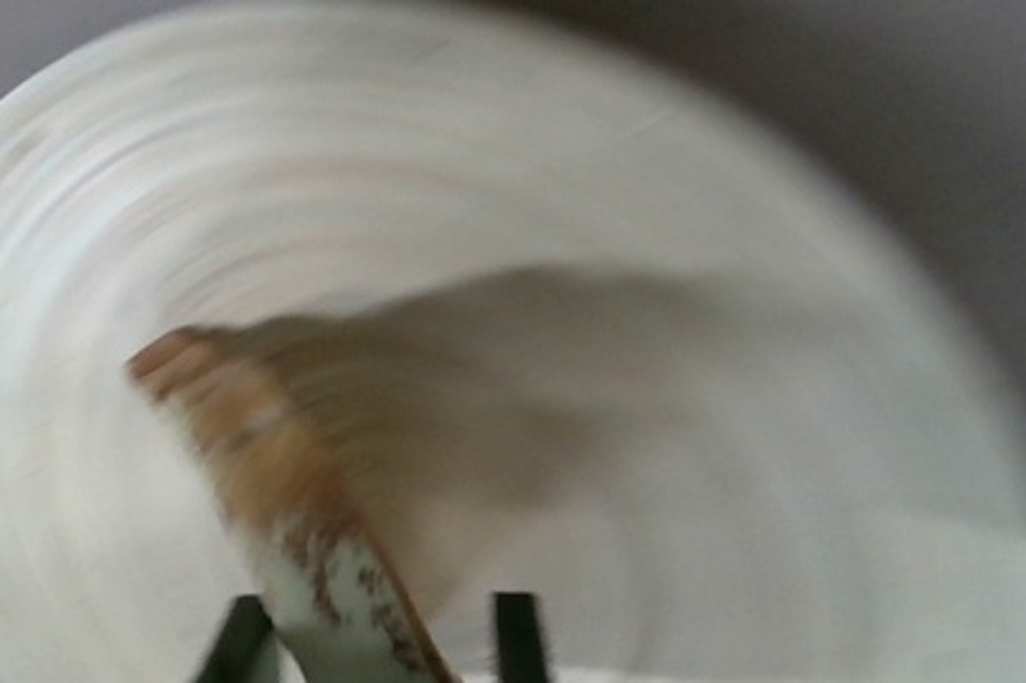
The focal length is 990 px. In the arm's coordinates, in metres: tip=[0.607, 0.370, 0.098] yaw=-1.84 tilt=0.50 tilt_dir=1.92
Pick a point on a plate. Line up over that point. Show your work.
Plate: at (623, 366)
Where the gripper would land: (380, 645)
Error right in the image ≈ 0.016 m
Error up in the image ≈ 0.009 m
Image right, in the arm's axes = (cos(yaw), sin(yaw)) = (cos(-1.84), sin(-1.84)) = (-0.266, -0.964)
Image up, in the arm's axes = (-sin(yaw), cos(yaw)) = (0.964, -0.266)
Move = error right × image right + error up × image up = 0.016 × (-0.266, -0.964) + 0.009 × (0.964, -0.266) = (0.004, -0.018) m
Goal = tip + move = (0.607, 0.370) + (0.004, -0.018) = (0.611, 0.352) m
Length of the move = √(0.004² + (-0.018)²) = 0.018 m
Lined up to begin with (within 0.02 m)? 0.018 < 0.02, so yes
